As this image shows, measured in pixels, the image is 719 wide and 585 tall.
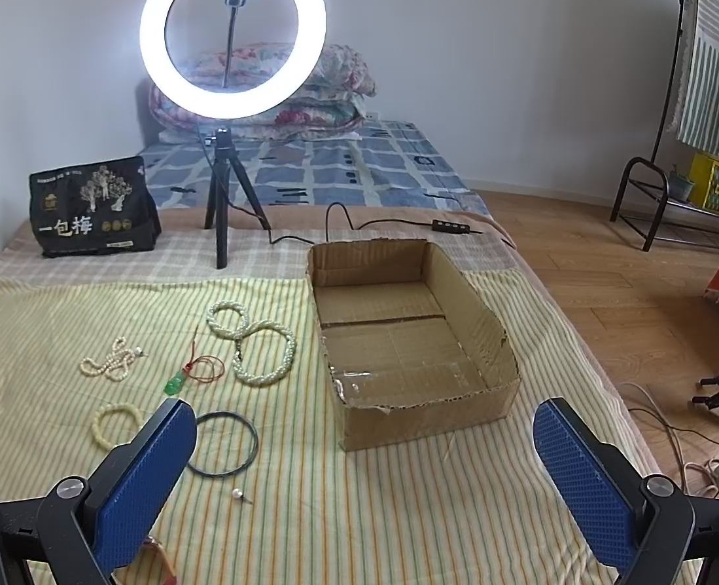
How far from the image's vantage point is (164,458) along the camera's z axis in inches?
3.28

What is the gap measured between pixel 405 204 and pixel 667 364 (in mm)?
891

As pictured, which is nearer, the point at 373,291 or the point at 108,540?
the point at 108,540

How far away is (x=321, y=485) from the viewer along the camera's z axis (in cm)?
30.1

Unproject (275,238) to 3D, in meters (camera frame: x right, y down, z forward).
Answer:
(-0.137, -0.088, 0.640)

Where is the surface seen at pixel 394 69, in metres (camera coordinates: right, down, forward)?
(0.151, -0.967, 1.555)

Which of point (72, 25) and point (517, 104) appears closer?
point (72, 25)

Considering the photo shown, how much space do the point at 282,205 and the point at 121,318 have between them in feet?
1.416

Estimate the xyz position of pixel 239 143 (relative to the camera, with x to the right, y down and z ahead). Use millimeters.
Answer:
(-383, -472, 1185)

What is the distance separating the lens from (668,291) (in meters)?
1.241

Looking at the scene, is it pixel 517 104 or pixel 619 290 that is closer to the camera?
pixel 619 290

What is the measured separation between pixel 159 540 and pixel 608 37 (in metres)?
2.315

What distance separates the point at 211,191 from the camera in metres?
0.612

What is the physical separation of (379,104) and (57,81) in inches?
52.26

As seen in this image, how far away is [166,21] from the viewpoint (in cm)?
40.8

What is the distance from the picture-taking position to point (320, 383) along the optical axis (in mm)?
391

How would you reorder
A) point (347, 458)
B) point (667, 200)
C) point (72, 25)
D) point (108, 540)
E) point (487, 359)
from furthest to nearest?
point (667, 200) → point (72, 25) → point (487, 359) → point (347, 458) → point (108, 540)

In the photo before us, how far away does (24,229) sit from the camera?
0.600 m

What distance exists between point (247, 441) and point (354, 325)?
187mm

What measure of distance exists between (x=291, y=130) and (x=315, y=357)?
102.3 centimetres

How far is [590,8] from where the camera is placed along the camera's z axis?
4.375 feet

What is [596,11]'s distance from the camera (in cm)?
133.7

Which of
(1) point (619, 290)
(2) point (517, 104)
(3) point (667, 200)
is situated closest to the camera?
(1) point (619, 290)
